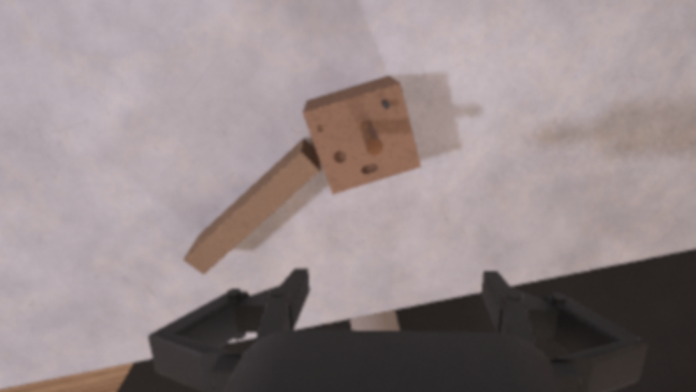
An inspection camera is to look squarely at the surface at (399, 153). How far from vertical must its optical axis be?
0 degrees
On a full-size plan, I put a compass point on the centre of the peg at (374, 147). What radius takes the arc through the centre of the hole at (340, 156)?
0.032 meters
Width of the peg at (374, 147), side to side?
0.011 meters
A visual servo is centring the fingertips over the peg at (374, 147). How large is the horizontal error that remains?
0.024 meters
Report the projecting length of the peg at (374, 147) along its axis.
0.059 meters
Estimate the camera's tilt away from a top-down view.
22 degrees
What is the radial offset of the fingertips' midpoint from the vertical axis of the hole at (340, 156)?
0.017 meters
